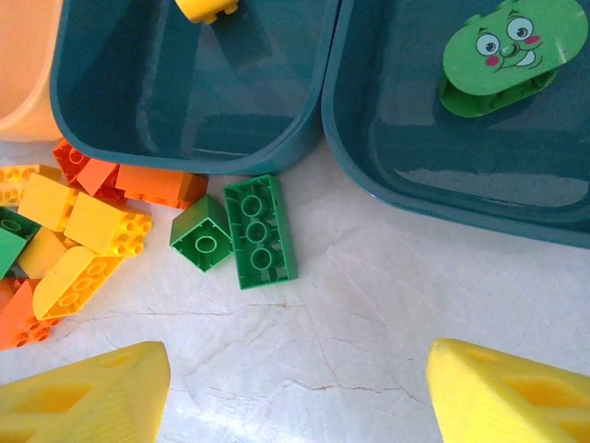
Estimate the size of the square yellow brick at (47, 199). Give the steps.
True size ≈ 3.1 cm
Edges: (39, 223), (55, 181)
Size in the image = √((55 - 39)² + (223 - 181)²) = 45 px
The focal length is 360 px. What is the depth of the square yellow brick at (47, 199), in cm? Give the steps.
Depth = focal length · true size / size in the image = 360 · 3.1 / 45 = 24.8 cm
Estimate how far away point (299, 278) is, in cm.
22.6
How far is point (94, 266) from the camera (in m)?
0.243
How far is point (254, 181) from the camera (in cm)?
21.5
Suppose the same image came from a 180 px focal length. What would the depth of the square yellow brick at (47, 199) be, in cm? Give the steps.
Depth = focal length · true size / size in the image = 180 · 3.1 / 45 = 12.4 cm
